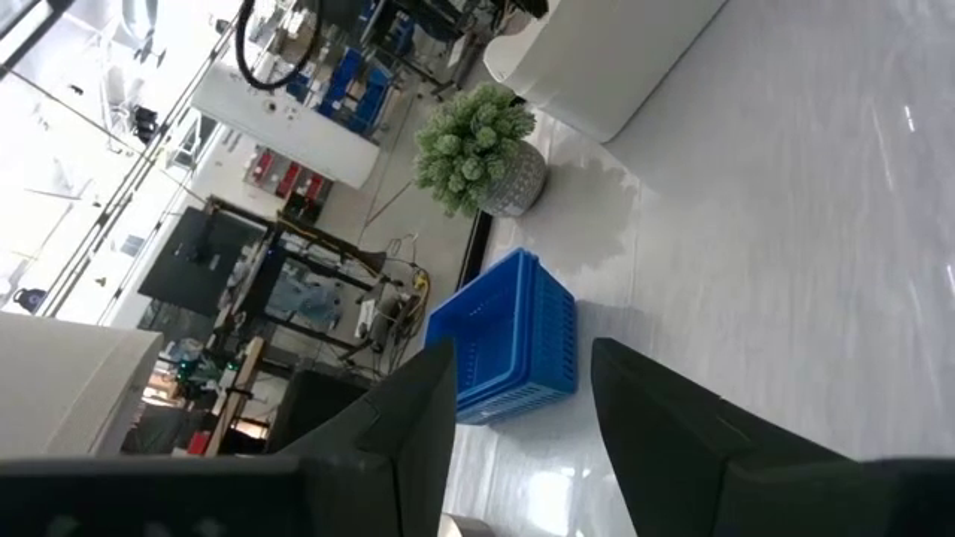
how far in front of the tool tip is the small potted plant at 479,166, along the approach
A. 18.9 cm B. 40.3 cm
B
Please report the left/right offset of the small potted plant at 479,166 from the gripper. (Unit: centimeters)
left 1.4 cm
